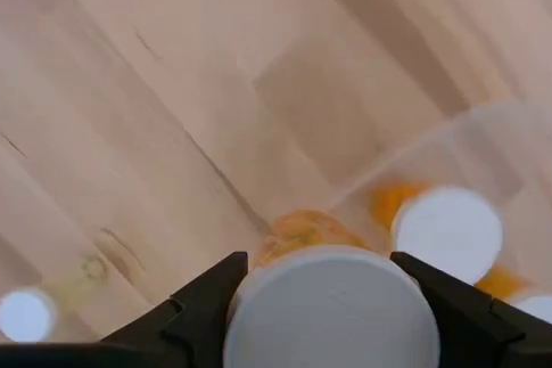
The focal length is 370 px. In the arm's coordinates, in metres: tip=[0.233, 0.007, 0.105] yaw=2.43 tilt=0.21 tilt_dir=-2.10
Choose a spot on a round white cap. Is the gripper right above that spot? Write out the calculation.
Round white cap: pixel (332, 343)
Spot straight below the gripper: (324, 266)
Gap right in the image ≈ 0.000 m
Gap up in the image ≈ -0.004 m
Image right, in the arm's axes = (cos(yaw), sin(yaw)) = (cos(2.43), sin(2.43)) = (-0.757, 0.653)
Image up, in the arm's axes = (-sin(yaw), cos(yaw)) = (-0.653, -0.757)
Move = gap right × image right + gap up × image up = 0.000 × (-0.757, 0.653) + (-0.004) × (-0.653, -0.757) = (0.003, 0.003) m
New position = tip + move = (0.233, 0.007) + (0.003, 0.003) = (0.236, 0.010) m
Length of the move = √(0.003² + 0.003²) = 0.004 m
Lined up (within 0.02 m)? 0.004 < 0.02, so yes
